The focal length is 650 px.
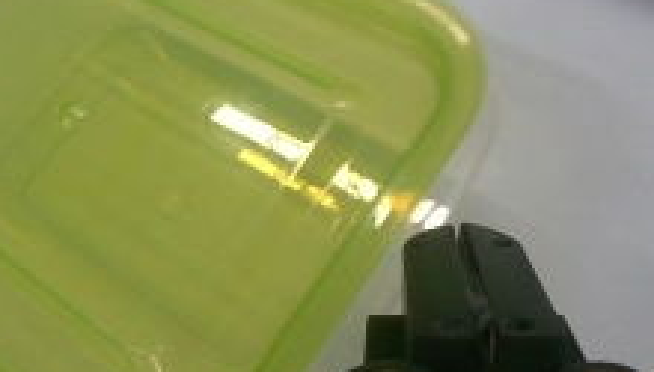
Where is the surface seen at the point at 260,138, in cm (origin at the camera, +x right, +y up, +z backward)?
(-1.8, 1.3, -18.6)

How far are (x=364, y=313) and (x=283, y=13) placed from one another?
97mm

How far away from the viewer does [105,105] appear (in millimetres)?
205

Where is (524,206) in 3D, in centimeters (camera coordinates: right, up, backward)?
(4.9, -0.5, -15.6)

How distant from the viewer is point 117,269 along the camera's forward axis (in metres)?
0.179

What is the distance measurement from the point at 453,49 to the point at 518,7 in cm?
2.3

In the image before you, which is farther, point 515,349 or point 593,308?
point 593,308

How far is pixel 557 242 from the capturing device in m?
0.149

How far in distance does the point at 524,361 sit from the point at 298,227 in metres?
0.102

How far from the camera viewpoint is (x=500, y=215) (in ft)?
0.513

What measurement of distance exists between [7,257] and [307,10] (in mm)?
111

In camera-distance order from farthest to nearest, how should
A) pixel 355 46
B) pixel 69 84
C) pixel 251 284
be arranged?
pixel 69 84
pixel 355 46
pixel 251 284

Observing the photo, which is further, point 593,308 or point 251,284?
point 251,284

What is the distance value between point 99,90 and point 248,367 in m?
0.101

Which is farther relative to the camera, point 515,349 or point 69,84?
point 69,84

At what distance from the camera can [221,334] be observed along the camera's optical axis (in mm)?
163

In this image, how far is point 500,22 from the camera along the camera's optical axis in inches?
7.16

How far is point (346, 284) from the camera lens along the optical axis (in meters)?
0.160

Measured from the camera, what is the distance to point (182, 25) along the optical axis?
8.28 inches

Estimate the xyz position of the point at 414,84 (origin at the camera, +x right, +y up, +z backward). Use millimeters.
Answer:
(25, 28, -180)

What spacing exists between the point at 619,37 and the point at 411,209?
74 millimetres

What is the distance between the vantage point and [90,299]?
0.178 meters

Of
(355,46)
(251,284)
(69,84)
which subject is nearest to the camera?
(251,284)
